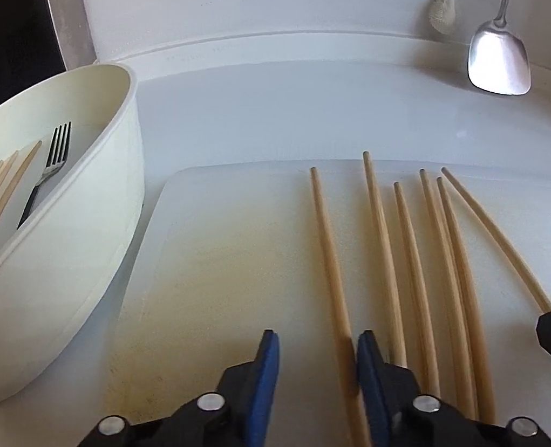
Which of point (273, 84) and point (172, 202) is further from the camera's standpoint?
point (273, 84)

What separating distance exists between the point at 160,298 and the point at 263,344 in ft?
0.22

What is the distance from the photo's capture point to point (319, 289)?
0.14 m

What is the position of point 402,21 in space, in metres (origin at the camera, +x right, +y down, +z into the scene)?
(0.153, -0.270, 0.352)

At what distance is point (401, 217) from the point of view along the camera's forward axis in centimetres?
16.6

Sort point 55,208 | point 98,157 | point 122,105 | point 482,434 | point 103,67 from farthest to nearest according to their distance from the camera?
point 103,67 > point 122,105 > point 98,157 > point 55,208 > point 482,434

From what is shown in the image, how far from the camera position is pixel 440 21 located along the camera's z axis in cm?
32.9

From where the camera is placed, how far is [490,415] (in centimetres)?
9.0

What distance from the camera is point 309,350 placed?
0.12 metres

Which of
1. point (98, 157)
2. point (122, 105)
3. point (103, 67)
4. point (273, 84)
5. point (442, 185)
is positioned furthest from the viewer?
point (273, 84)

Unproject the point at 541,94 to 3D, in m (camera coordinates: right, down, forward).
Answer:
(0.384, -0.210, 0.350)

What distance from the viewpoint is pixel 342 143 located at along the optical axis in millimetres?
239

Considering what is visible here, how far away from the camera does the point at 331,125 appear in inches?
10.26

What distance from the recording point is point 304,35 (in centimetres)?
36.7

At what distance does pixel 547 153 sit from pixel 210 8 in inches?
16.21

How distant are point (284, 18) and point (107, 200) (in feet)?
1.11

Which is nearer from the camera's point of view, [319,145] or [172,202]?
[172,202]

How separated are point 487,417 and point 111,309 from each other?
17.9cm

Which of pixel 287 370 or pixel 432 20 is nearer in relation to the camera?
pixel 287 370

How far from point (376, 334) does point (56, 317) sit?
14.2 cm

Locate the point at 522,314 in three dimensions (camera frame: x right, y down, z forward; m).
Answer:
(0.117, 0.042, 0.122)

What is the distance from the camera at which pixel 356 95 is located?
0.30 m

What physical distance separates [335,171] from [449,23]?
12.52 inches
